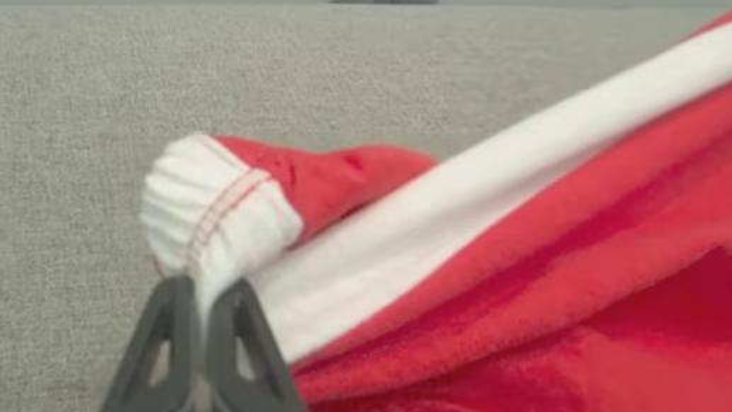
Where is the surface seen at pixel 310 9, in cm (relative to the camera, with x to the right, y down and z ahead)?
(-2.7, -9.4, 34.2)

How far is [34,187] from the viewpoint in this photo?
198 mm

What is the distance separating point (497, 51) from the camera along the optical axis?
33.7 cm

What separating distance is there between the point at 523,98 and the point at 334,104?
0.081 metres

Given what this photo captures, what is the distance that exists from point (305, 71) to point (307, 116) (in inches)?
1.45

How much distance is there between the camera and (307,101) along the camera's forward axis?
26.7 centimetres

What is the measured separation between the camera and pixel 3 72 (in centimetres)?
23.9

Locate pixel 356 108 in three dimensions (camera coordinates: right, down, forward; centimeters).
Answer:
(-0.4, -3.7, 27.1)

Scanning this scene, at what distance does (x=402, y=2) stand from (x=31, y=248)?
0.560m

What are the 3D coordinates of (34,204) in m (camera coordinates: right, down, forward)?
(-0.098, -0.001, 0.192)

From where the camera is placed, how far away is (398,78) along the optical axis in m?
0.297

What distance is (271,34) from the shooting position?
0.308 metres

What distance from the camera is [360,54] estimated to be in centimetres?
30.9

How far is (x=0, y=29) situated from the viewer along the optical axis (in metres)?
0.261

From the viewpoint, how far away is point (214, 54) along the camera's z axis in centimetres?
28.1
